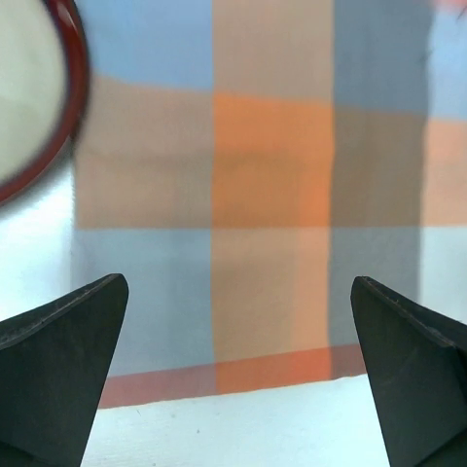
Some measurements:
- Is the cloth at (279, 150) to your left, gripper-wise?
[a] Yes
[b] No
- [b] No
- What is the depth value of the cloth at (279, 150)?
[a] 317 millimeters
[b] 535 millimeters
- [a] 317 millimeters
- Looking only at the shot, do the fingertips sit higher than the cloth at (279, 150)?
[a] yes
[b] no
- [b] no
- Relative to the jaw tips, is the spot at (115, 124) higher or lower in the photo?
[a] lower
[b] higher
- [b] higher
